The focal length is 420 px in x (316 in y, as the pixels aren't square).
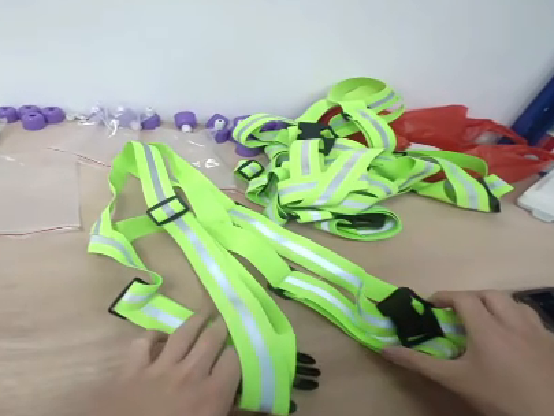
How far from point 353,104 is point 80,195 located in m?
0.433

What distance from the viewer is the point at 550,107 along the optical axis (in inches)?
33.25

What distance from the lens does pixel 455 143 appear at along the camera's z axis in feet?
2.679

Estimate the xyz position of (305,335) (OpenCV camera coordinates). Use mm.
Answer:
(17, 149, 443)

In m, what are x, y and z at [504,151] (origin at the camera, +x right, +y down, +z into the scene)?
(0.334, -0.124, 0.759)

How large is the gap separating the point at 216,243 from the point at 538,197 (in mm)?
493

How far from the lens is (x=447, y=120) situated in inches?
31.55

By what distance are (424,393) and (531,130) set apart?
2.225 feet

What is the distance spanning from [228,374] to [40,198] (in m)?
0.331

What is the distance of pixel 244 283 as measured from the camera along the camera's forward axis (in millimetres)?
440

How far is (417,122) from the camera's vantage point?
0.770m

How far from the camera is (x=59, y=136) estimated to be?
595 mm

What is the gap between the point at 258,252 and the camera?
1.596ft

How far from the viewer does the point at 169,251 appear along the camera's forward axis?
0.478 metres

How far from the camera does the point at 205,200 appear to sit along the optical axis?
523 millimetres

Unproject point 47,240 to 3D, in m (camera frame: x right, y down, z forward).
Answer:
(-0.251, 0.051, 0.435)

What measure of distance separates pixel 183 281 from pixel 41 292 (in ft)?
0.456
